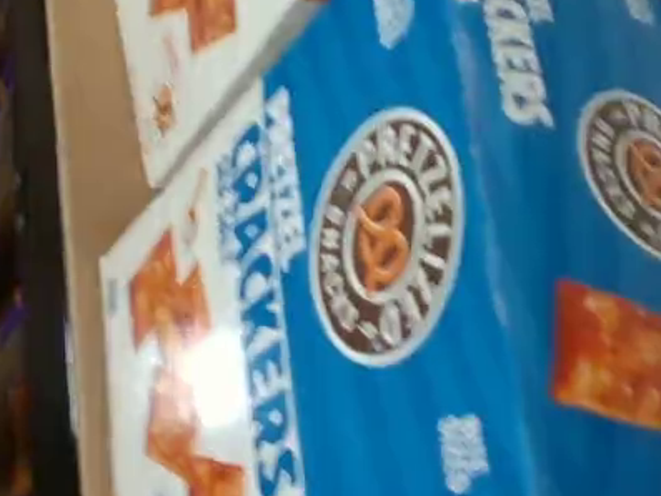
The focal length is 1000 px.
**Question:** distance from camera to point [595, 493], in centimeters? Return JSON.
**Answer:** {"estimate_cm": 16.9}

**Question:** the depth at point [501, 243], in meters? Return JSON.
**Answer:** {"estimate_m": 0.186}

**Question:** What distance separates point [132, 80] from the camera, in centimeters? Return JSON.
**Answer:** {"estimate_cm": 41.9}

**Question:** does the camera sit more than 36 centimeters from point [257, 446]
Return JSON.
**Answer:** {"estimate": false}

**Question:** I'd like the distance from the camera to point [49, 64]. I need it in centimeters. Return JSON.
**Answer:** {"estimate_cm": 44.3}

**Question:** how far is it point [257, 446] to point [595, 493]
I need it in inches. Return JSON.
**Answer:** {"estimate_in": 4.3}

